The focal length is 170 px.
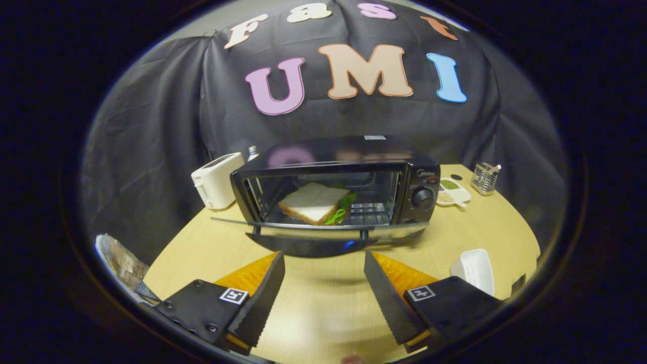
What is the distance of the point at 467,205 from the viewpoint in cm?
35.4

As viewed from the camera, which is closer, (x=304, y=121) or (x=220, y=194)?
(x=220, y=194)

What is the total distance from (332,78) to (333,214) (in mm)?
623

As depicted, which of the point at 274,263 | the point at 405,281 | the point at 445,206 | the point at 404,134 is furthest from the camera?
the point at 404,134

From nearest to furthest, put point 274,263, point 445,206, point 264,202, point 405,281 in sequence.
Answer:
point 405,281
point 274,263
point 264,202
point 445,206

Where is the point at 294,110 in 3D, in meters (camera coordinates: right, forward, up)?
(-0.144, 0.642, 0.390)

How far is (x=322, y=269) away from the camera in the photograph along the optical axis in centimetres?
25.7

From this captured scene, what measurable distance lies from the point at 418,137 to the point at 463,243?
1.815ft

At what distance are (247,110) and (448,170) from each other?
97.9cm

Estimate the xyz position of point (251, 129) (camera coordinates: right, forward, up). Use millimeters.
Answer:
(-374, 709, 334)

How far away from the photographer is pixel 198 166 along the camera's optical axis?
28.38 inches

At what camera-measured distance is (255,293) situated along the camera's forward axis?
7.0 cm

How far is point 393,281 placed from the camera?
8.6 cm

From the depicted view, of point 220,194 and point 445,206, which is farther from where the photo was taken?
point 220,194

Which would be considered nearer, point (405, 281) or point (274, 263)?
point (405, 281)

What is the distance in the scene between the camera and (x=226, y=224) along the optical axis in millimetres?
398

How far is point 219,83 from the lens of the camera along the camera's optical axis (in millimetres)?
565

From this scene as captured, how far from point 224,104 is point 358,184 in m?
0.826

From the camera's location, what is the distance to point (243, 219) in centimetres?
41.7

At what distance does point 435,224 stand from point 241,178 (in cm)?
41.9

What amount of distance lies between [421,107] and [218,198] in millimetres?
887

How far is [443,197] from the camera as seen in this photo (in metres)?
0.395

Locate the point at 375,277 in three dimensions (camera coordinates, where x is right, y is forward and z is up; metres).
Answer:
(0.036, 0.106, -0.078)
